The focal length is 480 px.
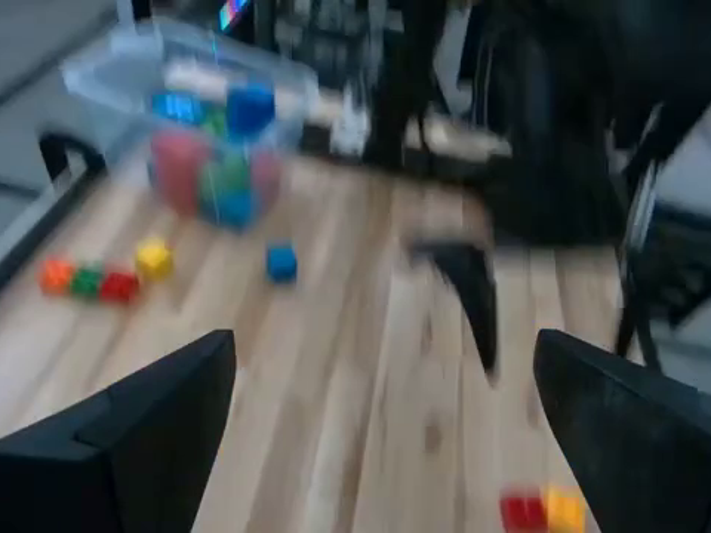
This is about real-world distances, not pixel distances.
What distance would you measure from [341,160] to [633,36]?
54.9cm

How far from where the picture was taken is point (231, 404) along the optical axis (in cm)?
46.1

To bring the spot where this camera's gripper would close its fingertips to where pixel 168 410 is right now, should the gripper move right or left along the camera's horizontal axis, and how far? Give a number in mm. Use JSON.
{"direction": "left", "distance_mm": 37}

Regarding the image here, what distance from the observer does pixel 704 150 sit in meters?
2.710

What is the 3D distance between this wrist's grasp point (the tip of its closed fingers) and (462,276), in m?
0.203

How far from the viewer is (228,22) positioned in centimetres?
176.4

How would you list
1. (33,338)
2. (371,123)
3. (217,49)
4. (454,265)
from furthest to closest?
(371,123) > (217,49) > (33,338) > (454,265)

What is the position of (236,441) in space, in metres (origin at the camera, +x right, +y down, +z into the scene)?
(-0.110, 0.162, 0.439)

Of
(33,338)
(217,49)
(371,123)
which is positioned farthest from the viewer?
(371,123)

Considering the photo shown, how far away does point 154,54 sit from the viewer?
25.41 inches

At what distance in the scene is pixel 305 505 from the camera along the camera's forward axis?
0.412 meters

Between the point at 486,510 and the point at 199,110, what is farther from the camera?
the point at 199,110

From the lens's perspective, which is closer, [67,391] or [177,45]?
[67,391]

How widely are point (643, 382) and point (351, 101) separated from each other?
2.683ft

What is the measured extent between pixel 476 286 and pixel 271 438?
258 millimetres

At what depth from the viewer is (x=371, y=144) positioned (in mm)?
749

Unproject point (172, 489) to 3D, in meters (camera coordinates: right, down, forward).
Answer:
(-0.030, 0.036, 0.076)

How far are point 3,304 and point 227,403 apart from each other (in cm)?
51.8

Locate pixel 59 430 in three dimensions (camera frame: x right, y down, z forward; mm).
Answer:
(-39, 21, 61)

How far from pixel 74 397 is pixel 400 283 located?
14.61 inches

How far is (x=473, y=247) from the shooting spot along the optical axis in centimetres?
31.3

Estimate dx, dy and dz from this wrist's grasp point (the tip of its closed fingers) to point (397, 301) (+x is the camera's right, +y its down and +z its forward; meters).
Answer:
(0.043, 0.022, 0.471)

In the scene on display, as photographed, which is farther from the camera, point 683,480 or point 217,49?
point 217,49

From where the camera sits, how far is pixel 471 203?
28.60 inches

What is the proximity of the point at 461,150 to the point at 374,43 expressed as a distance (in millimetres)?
2161

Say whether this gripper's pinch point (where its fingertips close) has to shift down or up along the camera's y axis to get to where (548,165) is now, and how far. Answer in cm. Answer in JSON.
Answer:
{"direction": "up", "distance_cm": 7.1}

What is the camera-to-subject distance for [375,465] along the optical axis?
445mm
